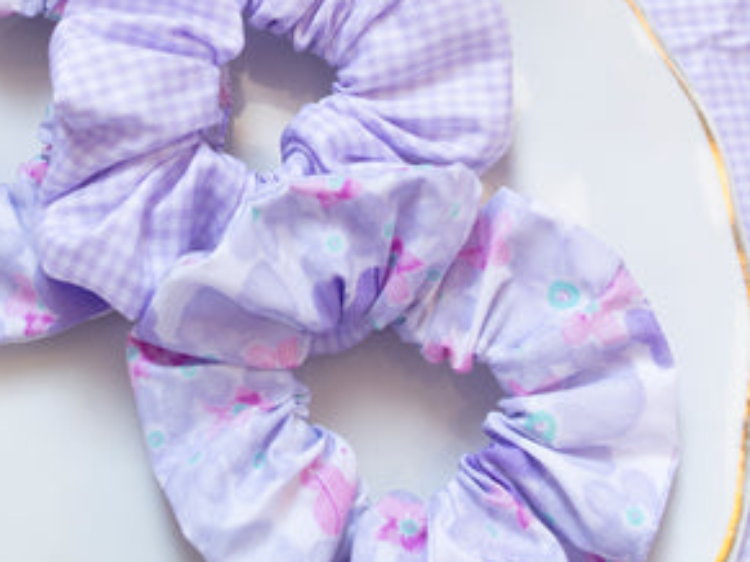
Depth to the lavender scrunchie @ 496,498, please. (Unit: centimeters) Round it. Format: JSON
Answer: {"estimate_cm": 39}
